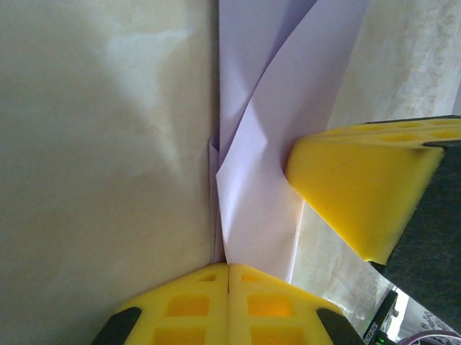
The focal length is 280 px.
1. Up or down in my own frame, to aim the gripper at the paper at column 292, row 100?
Up
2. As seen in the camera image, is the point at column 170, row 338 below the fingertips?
Yes
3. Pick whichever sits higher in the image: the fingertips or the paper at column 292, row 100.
The paper at column 292, row 100
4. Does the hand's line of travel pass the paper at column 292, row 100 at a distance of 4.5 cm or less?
No
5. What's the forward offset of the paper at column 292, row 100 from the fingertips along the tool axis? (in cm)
2.3 cm
